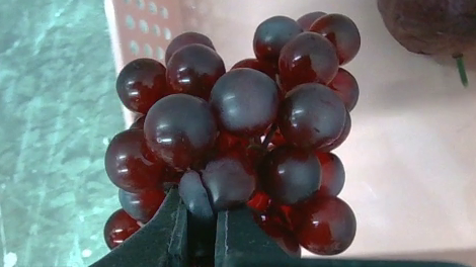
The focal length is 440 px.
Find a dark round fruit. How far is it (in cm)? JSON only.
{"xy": [180, 128], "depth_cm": 12.0}
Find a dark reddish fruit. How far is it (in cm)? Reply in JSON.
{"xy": [323, 216], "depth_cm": 12.9}
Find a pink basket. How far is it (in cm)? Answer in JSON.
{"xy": [463, 192], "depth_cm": 27.2}
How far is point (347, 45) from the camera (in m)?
0.16
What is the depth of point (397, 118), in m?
0.28
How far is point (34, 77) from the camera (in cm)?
36.1
